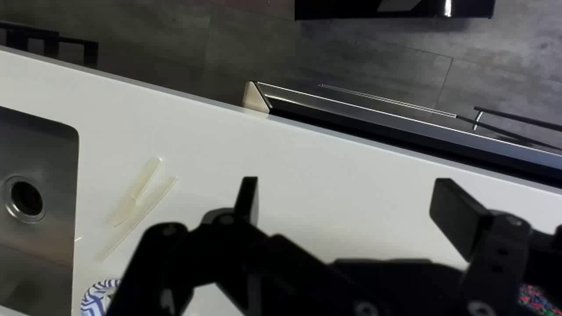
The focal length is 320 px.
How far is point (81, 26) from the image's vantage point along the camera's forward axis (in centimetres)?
196.9

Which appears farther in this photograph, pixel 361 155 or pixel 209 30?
pixel 209 30

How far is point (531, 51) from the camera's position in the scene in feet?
5.189

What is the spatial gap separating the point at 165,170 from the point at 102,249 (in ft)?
0.662

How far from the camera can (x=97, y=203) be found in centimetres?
52.9

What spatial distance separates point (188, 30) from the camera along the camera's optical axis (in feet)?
6.068

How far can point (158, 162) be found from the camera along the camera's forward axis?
0.485 metres

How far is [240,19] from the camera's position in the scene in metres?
1.779

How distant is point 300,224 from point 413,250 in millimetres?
159

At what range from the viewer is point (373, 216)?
0.443 meters

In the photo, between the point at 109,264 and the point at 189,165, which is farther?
the point at 109,264

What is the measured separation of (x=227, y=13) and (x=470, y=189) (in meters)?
1.707

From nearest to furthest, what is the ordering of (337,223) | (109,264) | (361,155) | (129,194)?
(361,155) → (337,223) → (129,194) → (109,264)

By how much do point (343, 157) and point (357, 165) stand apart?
0.070 ft

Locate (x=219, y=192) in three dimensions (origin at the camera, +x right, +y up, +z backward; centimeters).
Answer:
(-9.5, -5.0, -48.0)

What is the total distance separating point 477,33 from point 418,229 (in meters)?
1.581

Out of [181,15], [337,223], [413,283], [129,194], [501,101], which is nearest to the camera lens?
[413,283]

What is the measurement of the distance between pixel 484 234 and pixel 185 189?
1.423 feet

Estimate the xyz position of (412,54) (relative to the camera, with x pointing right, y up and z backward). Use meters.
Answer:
(0.672, 0.543, -1.674)

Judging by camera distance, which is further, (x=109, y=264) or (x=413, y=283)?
(x=109, y=264)

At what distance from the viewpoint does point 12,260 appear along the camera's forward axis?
0.674m

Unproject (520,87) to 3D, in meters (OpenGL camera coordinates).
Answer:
(1.196, 0.363, -1.625)

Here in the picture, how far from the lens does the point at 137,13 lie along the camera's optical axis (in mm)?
1884
